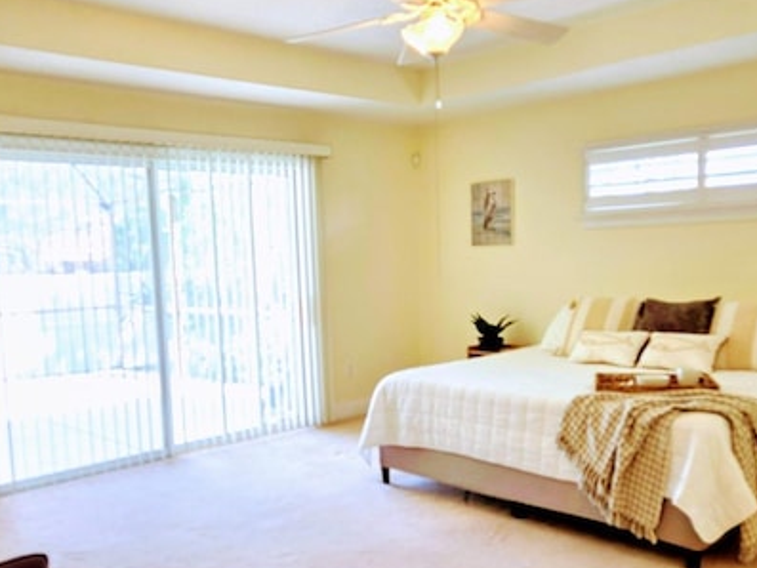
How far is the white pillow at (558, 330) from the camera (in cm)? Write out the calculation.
Edges: (571, 300), (551, 353)
True size: about 38.8 cm
Apparent size = sqrt((571 - 551)^2 + (353 - 300)^2) = 57 px
Focal length: about 770 px
Depth = focal length * true size / apparent size = 770 * 38.8 / 57 = 524.1 cm
